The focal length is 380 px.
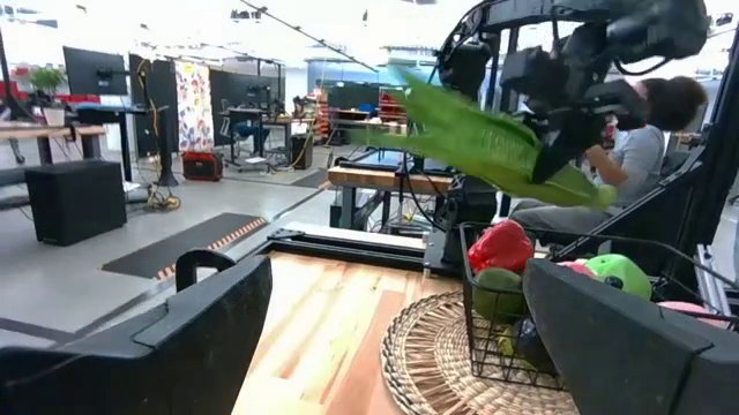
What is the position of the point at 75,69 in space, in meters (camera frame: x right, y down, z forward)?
(-2.647, -1.259, 3.301)

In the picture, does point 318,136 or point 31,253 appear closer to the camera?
point 31,253

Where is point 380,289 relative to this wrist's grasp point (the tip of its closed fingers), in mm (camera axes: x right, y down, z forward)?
(4, 110, 499)

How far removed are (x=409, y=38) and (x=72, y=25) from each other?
12.813ft

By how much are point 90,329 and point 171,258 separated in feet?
2.760

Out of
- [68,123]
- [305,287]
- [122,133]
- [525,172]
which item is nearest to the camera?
[525,172]

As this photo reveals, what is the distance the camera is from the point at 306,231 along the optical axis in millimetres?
815

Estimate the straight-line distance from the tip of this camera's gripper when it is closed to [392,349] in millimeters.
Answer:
375

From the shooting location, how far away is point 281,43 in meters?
5.204

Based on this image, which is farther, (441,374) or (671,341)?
(441,374)

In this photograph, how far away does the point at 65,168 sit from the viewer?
2690 millimetres

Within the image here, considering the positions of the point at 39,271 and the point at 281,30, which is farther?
the point at 281,30

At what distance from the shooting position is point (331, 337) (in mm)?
482

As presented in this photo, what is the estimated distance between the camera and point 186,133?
16.992 ft

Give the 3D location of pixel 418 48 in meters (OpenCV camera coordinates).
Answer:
(0.630, -2.189, 5.043)

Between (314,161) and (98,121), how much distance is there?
9.678 feet

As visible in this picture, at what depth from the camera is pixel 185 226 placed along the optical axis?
326.3 centimetres

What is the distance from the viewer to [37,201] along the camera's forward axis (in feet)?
8.689

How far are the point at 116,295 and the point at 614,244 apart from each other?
2.410 metres

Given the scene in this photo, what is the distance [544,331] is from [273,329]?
0.449 metres

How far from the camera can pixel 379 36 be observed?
502.2 cm

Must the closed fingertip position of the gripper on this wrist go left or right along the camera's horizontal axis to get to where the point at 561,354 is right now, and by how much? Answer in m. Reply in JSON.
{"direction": "right", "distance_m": 0.036}

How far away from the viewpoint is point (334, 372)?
1.367 ft

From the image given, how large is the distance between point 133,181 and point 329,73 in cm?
286.1

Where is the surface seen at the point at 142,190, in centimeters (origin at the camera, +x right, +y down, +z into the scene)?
(-226.7, -19.5, 366.8)

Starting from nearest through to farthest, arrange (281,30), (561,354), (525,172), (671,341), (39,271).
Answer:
(671,341) → (561,354) → (525,172) → (39,271) → (281,30)

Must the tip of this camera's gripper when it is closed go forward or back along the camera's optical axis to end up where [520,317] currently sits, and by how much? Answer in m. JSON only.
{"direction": "forward", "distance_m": 0.298}
